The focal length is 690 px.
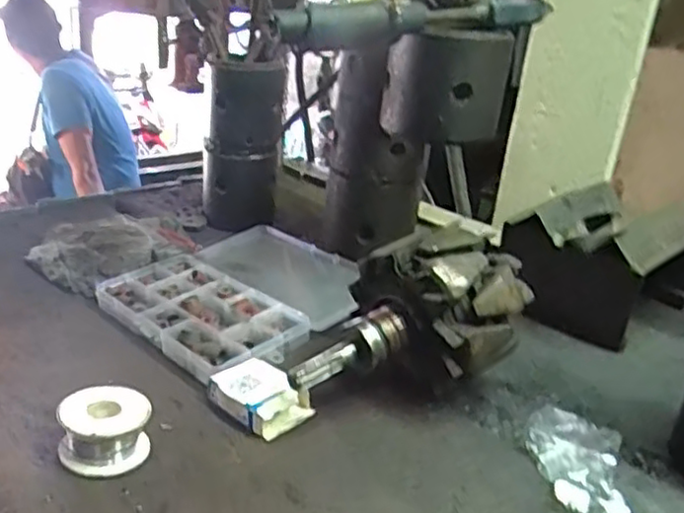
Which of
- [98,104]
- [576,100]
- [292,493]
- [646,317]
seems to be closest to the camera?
[292,493]

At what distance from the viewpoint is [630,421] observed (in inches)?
18.70

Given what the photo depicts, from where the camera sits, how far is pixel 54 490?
36.2 centimetres

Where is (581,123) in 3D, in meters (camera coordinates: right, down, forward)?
(0.270, -0.151, 0.819)

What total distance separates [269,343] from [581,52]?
1.717 ft

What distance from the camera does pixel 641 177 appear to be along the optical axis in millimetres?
1067

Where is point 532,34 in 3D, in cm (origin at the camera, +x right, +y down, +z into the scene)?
(21.6, -25.6, 82.4)

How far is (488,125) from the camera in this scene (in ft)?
1.78

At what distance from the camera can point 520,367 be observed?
0.53 m

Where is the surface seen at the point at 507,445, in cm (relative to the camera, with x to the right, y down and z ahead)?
(10.2, 11.8, 44.3)

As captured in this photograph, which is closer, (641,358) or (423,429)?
(423,429)

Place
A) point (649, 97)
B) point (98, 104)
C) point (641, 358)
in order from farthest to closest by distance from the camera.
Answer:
1. point (98, 104)
2. point (649, 97)
3. point (641, 358)

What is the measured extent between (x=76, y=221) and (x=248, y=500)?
429mm

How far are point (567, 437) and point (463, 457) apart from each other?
0.07m

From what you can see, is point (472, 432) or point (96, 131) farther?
point (96, 131)

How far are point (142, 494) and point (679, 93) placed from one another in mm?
940

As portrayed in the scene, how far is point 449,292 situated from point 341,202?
0.24 meters

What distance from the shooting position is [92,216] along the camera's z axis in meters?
0.72

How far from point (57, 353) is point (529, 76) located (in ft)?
2.07

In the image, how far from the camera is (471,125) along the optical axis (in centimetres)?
53.4

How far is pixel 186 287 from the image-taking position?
0.58 meters

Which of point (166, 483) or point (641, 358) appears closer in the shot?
point (166, 483)

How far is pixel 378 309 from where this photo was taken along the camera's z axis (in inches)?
18.28
